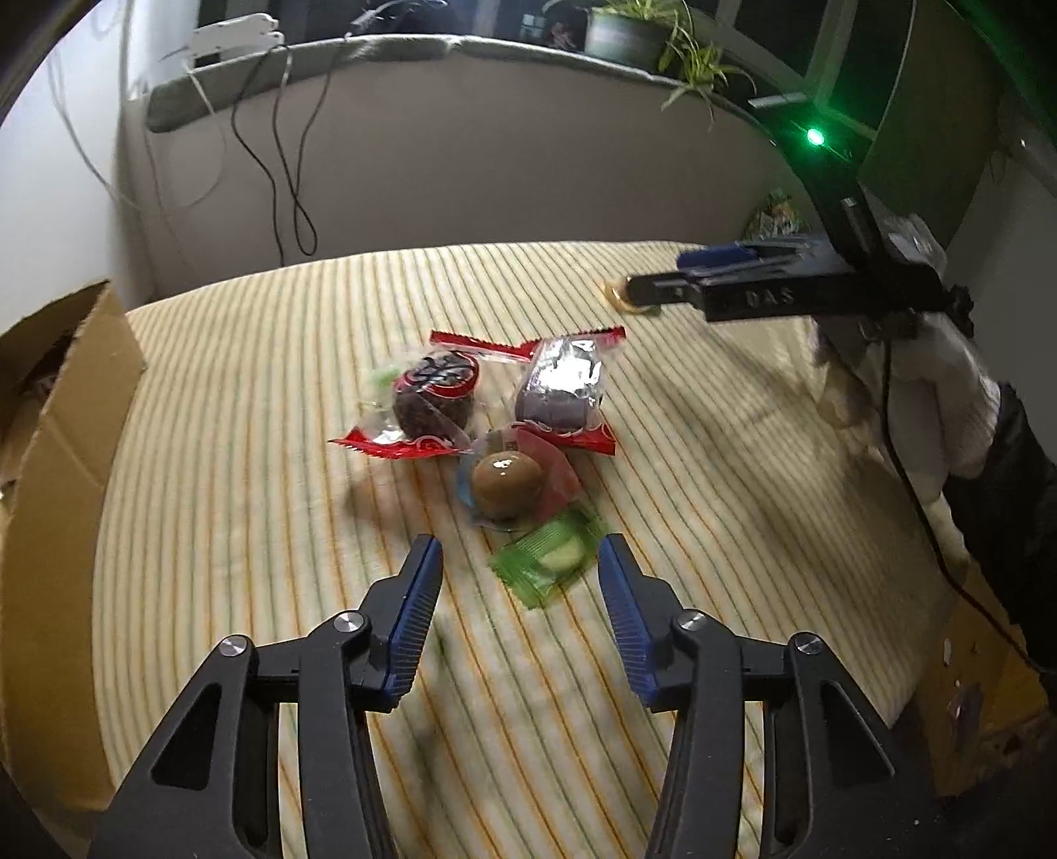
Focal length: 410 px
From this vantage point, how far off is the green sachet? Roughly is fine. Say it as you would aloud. fifteen centimetres
